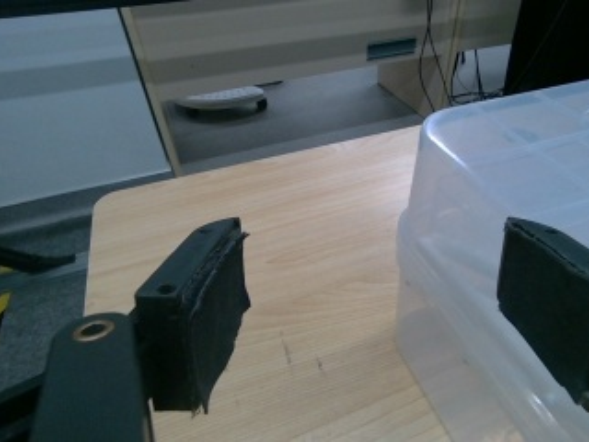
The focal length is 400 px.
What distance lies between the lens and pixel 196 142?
5.821 ft

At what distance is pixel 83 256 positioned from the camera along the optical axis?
1271 millimetres

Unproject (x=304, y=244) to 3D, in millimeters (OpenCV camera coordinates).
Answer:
(11, 23, 400)

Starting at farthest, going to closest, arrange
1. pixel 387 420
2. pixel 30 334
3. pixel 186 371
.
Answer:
pixel 30 334 > pixel 387 420 > pixel 186 371

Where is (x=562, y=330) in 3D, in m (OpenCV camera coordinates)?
(0.053, 0.022, 0.074)

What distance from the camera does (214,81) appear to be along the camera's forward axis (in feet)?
4.533

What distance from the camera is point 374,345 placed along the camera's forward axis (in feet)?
1.007

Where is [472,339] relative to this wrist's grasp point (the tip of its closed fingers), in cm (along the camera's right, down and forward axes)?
(6.9, 5.3, 8.1)

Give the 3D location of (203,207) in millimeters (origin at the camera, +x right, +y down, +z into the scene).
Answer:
(-101, -15, 458)

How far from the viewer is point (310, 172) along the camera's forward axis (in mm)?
497

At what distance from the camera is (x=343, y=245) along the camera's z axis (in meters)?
0.393

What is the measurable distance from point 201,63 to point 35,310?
2.866 feet

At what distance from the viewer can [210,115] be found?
6.466 feet

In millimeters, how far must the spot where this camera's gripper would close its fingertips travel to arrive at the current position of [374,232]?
297

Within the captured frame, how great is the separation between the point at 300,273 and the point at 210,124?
1.651m

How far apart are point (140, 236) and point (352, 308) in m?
0.233

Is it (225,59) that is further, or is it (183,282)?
(225,59)

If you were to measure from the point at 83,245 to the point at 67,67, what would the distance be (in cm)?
53.4

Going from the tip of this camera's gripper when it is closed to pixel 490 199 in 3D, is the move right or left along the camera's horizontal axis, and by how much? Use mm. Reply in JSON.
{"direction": "right", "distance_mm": 68}

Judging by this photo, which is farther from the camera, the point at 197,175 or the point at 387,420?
the point at 197,175

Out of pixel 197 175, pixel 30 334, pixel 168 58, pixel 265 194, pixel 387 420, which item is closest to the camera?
pixel 387 420

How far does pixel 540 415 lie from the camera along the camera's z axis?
15.6cm

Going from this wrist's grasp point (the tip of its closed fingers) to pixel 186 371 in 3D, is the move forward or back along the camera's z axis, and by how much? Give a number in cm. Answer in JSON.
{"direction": "back", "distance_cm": 4.0}

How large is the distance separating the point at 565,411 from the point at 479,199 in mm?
92

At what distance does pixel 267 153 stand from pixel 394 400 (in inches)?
57.48

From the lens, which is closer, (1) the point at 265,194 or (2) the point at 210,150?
(1) the point at 265,194

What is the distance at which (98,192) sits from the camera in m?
1.457
